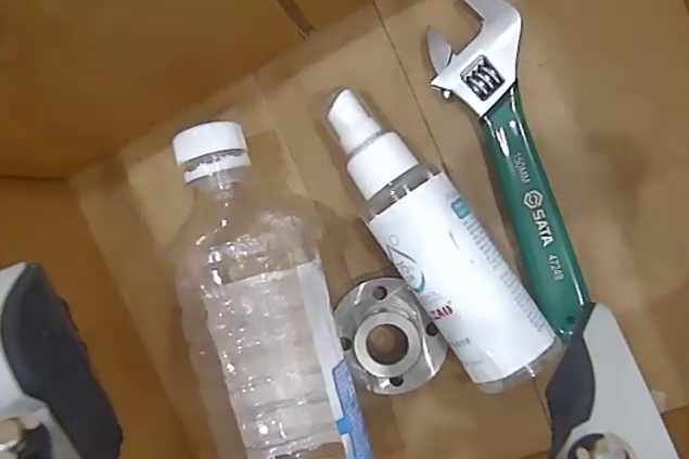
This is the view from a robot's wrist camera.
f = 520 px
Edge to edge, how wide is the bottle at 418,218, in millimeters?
38 mm

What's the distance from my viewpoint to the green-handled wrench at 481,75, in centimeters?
21.3 cm

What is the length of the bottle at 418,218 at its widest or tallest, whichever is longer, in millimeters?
140 mm

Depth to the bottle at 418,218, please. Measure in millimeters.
203 mm

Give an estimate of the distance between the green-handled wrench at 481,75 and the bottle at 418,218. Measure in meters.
0.068 m

